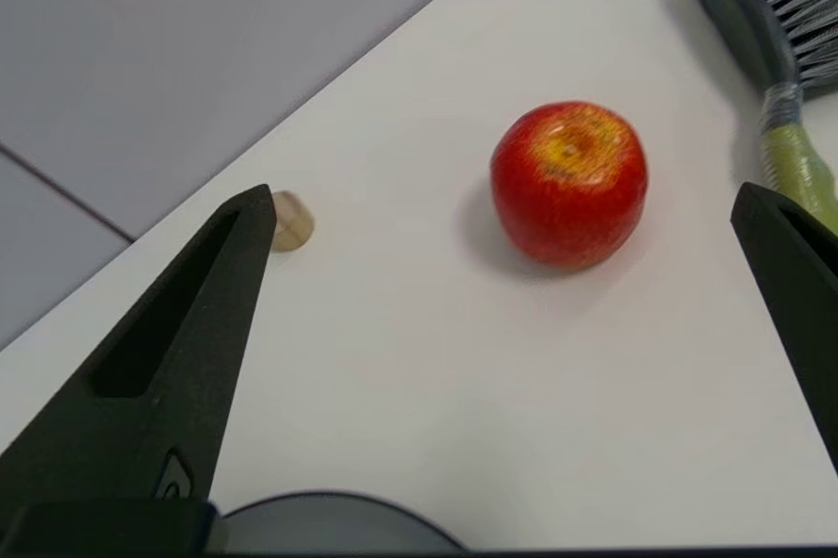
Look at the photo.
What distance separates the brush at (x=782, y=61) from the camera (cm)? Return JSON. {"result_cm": 31.8}
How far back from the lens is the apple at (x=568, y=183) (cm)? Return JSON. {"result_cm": 27.8}
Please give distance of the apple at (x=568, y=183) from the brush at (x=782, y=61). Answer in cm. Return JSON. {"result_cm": 14.3}
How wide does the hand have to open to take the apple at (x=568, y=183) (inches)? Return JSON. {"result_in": 2.9}
